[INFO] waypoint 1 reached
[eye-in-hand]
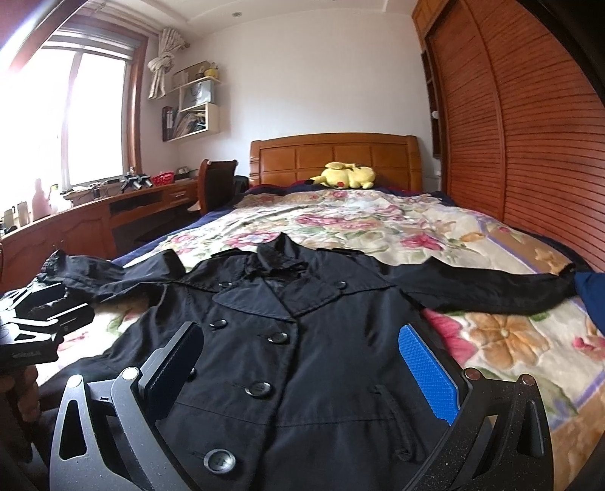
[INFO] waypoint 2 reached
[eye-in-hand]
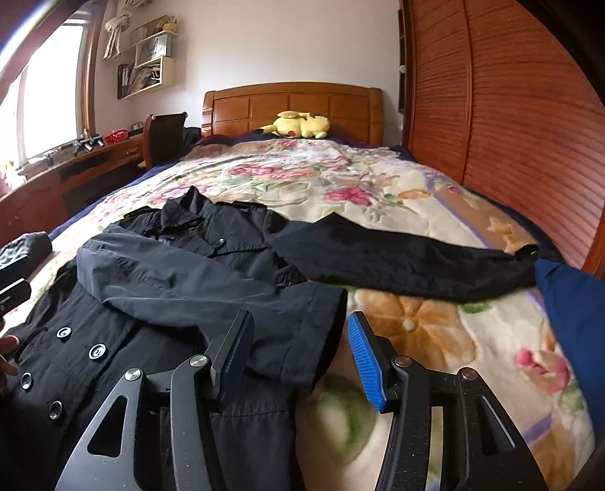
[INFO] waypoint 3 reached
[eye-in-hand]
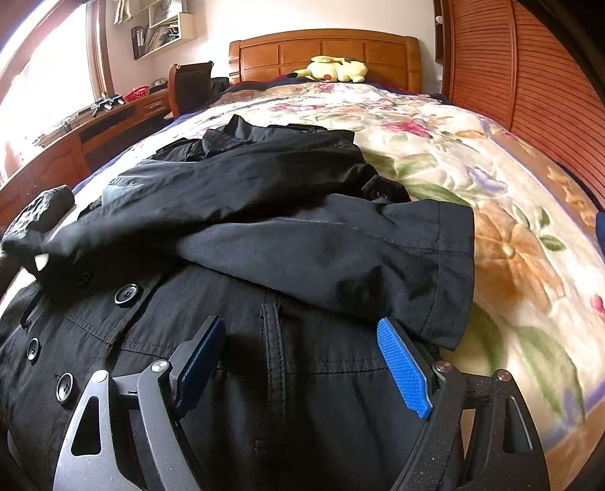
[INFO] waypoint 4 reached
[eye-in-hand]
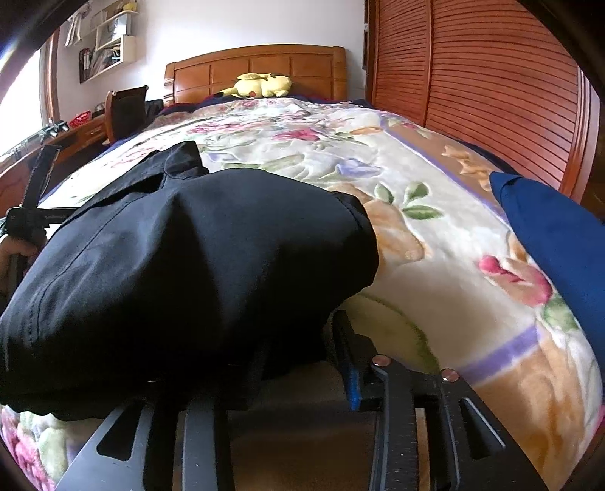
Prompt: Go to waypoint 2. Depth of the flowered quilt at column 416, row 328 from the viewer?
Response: About 0.219 metres.

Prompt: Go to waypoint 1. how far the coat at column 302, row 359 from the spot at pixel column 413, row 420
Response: Straight line: 0.135 metres.

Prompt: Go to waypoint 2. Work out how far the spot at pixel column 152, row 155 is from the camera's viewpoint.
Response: That's 1.043 metres.

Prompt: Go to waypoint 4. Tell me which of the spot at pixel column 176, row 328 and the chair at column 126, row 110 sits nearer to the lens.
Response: the spot at pixel column 176, row 328

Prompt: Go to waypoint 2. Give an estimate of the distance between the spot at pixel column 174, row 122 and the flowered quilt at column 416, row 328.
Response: About 1.605 metres.

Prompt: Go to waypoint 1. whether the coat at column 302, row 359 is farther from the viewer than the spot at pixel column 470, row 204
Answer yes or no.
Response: No

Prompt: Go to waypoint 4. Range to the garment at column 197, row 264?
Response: It's 0.077 metres away.

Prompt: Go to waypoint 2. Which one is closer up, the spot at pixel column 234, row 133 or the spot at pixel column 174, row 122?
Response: The spot at pixel column 174, row 122 is nearer.

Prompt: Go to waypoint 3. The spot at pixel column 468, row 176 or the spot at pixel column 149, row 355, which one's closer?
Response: Pretty sure it's the spot at pixel column 149, row 355.

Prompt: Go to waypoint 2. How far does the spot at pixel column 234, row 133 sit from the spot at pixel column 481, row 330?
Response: The distance is about 1.885 metres.

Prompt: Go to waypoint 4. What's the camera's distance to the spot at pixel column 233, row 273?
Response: Maybe 0.078 metres.

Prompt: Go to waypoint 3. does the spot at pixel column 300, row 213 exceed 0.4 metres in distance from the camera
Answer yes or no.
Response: No

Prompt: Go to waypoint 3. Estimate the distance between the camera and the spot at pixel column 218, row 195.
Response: Somewhere near 0.179 metres.

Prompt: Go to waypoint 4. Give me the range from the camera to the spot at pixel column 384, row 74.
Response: 0.958 metres from the camera.

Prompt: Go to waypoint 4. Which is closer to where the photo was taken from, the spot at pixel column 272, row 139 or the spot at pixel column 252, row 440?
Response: That's the spot at pixel column 252, row 440.

